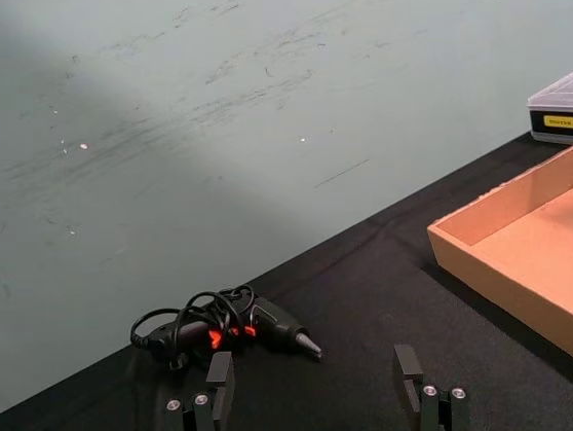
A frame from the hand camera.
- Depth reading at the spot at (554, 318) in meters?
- 0.228 metres
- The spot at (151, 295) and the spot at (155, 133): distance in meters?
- 0.266 metres
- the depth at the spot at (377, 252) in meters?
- 0.391 metres
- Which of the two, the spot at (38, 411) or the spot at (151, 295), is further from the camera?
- the spot at (151, 295)
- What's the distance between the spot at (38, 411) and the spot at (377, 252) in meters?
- 0.339 metres
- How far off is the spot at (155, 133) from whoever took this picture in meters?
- 0.605 metres
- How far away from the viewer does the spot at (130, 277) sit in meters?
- 0.656 metres
